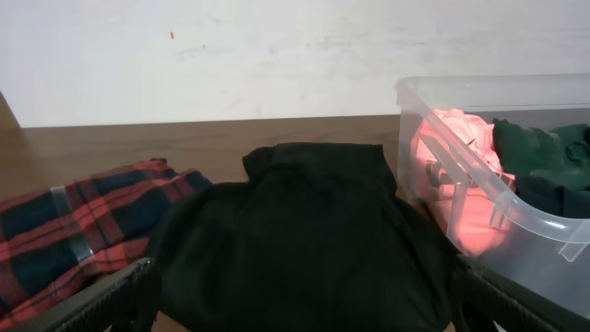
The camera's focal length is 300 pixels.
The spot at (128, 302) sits eight centimetres from the camera.
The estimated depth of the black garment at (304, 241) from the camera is twenty-six centimetres.
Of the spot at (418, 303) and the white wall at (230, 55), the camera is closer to the spot at (418, 303).
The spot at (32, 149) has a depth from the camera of fifty-two centimetres.
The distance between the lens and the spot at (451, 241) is twenty-six centimetres.
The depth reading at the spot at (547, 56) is fifty-seven centimetres.
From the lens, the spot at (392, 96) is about sixty centimetres away.
